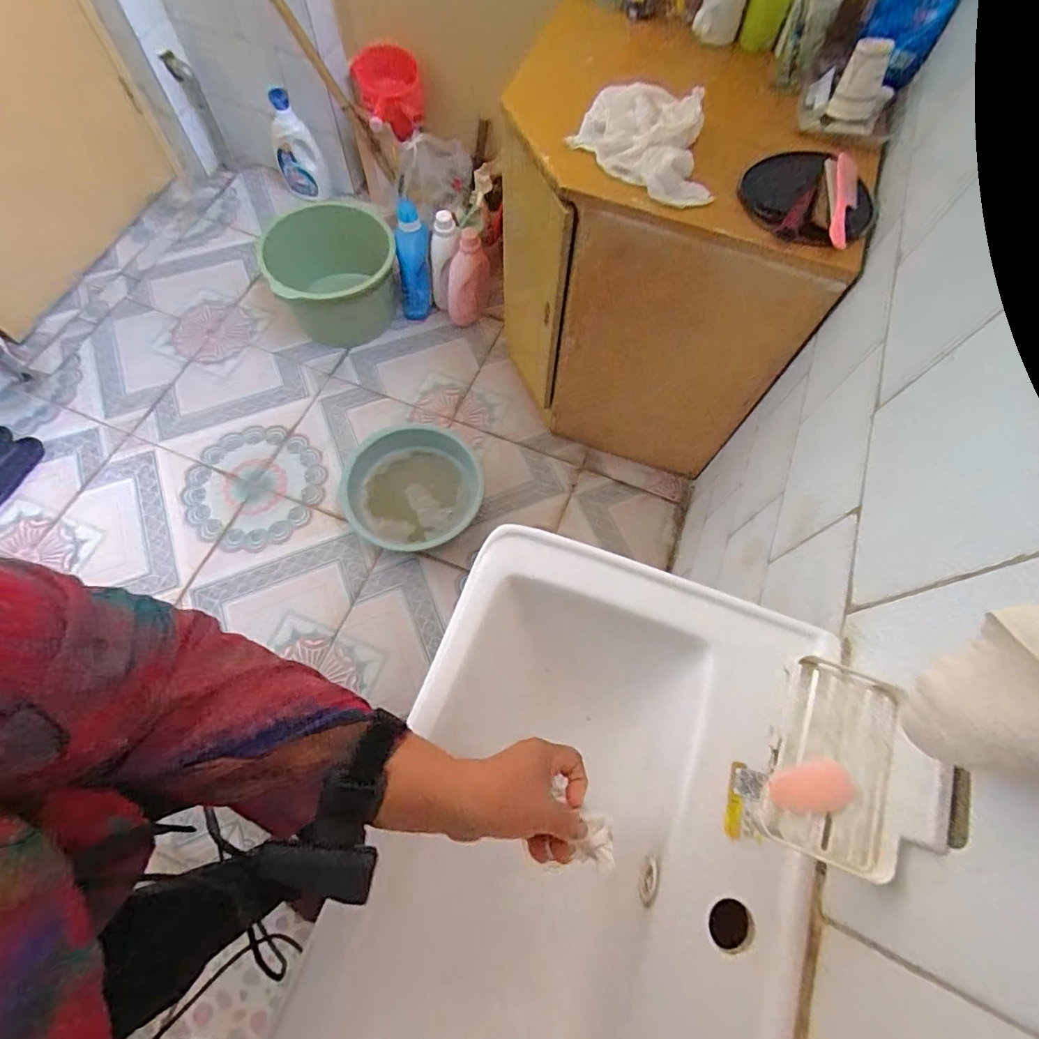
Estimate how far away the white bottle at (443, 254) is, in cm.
151.2
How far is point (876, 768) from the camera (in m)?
0.321
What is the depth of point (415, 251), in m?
1.469
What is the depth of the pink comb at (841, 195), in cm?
80.1
